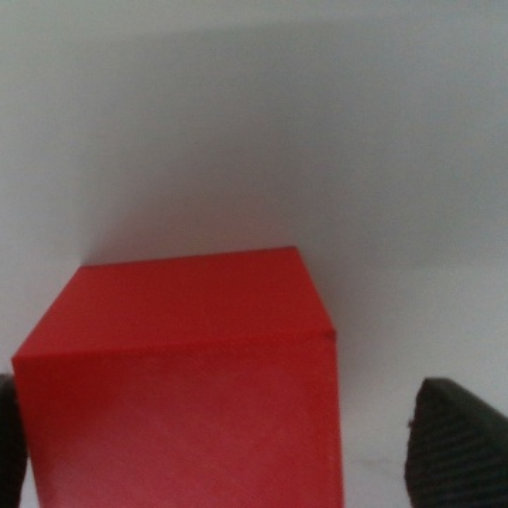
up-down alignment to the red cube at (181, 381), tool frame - Up by 16 mm
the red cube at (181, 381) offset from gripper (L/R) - Left by 6 mm
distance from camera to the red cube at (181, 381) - 101 mm
